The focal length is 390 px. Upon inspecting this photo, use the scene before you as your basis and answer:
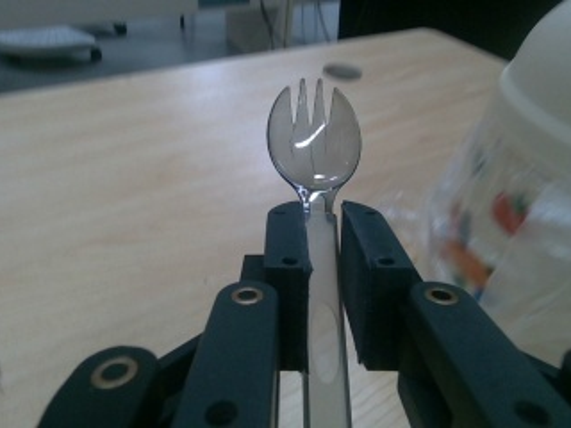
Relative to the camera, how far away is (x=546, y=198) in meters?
0.146

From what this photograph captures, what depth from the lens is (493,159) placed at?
0.170 meters

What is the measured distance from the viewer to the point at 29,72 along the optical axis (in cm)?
162.3

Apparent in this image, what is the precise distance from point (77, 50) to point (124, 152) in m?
1.721

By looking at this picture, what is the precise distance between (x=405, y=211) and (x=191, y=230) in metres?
0.150

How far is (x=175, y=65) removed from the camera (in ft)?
5.925

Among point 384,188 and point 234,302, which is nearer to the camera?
point 234,302

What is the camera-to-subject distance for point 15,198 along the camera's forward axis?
0.894ft

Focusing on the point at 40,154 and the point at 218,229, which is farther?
the point at 40,154

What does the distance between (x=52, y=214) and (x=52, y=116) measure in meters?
0.136

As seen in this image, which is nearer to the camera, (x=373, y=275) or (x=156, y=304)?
(x=373, y=275)

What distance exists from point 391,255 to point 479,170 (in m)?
0.125

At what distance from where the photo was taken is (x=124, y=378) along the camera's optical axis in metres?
0.053

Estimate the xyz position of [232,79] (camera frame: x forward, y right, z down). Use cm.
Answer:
(43.7, -5.9, -15.2)

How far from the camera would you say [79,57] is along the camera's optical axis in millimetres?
1761

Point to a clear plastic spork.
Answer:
(314, 148)

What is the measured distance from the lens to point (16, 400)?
17.9 centimetres

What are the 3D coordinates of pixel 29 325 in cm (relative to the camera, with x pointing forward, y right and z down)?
(20.6, -13.8, 6.0)
